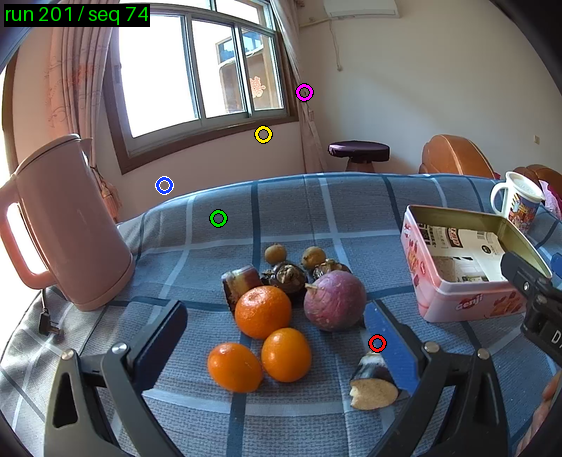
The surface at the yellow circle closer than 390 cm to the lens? Yes.
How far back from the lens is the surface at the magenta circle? 187.1 cm.
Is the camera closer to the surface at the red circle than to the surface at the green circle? Yes.
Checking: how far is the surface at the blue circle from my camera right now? 101.0 cm.
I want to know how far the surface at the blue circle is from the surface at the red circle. 117.1 cm.
